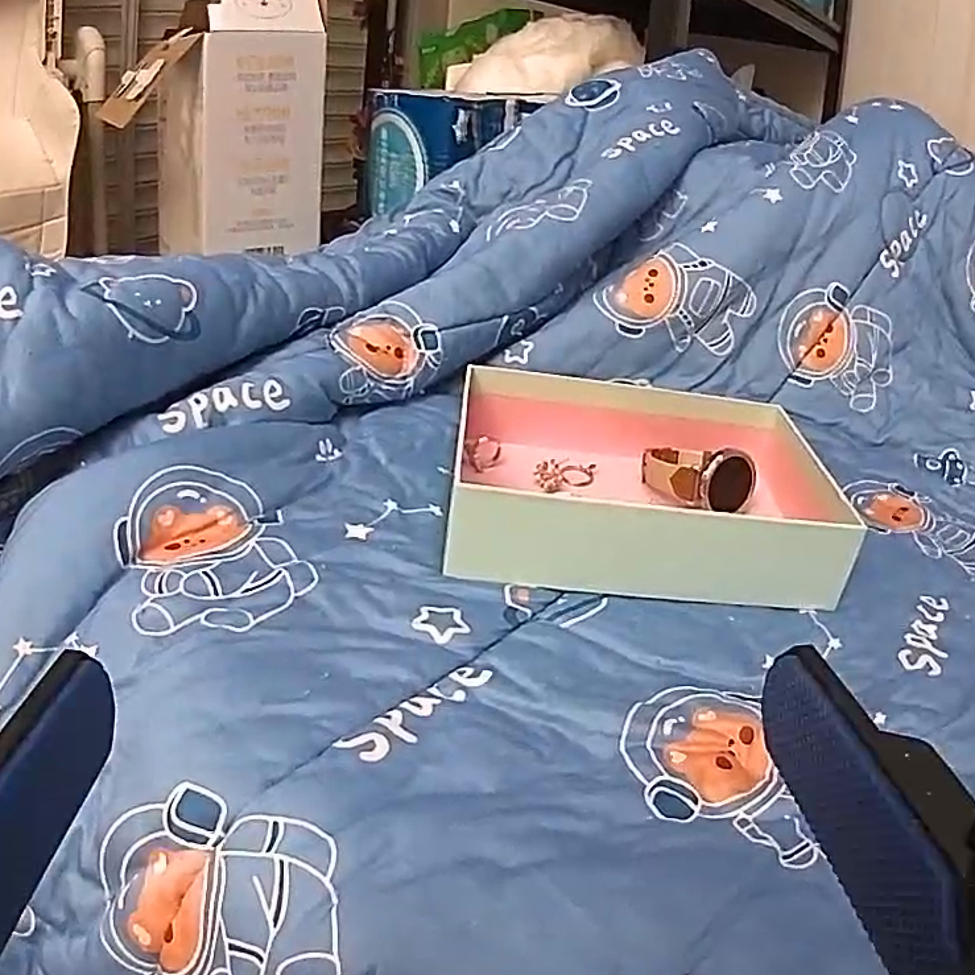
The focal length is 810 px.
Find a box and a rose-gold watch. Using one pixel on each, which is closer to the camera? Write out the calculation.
Box: pixel (607, 536), depth ≈ 35.1 cm
Rose-gold watch: pixel (717, 482), depth ≈ 42.6 cm
Depths: 35.1 < 42.6
Answer: box
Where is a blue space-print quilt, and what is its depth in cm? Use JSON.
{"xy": [490, 839], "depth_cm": 22.4}
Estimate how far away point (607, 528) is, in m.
0.349
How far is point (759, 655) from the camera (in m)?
0.326
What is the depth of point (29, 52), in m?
1.194
